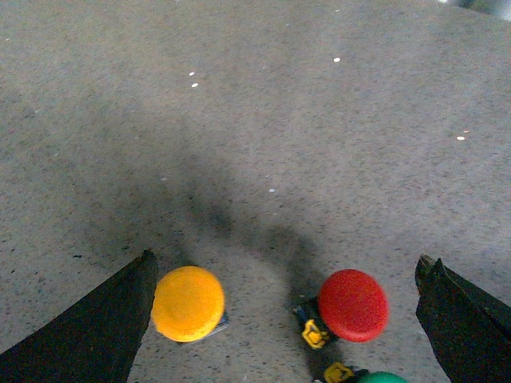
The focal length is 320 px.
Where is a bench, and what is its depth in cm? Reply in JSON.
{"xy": [255, 120], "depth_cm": 33.3}
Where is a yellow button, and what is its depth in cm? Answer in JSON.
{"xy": [189, 303], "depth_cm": 15.8}
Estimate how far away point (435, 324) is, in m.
0.089
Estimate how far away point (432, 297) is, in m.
0.091
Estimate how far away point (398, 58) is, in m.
0.414
